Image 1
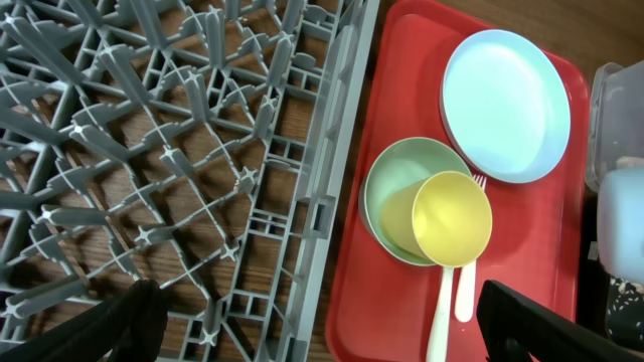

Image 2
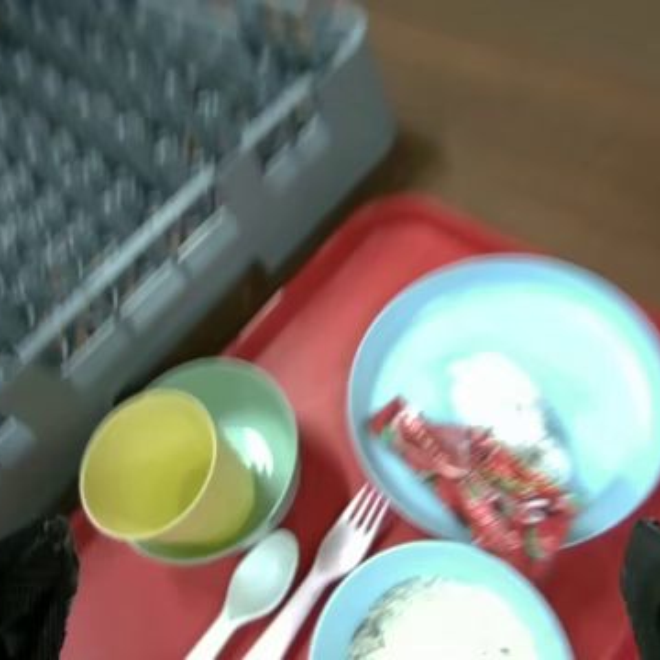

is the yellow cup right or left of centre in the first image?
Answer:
right
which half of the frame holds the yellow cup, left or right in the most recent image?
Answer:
left
